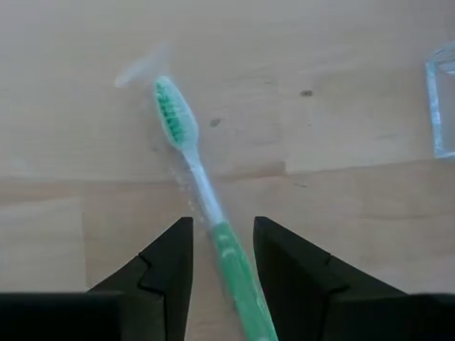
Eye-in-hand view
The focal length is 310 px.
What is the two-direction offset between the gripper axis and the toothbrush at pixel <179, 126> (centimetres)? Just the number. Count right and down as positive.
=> [-1.6, -3.0]
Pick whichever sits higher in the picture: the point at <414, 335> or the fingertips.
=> the fingertips
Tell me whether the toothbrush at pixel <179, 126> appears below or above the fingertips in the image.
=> above
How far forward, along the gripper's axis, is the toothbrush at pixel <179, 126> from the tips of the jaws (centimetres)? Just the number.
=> 3.0
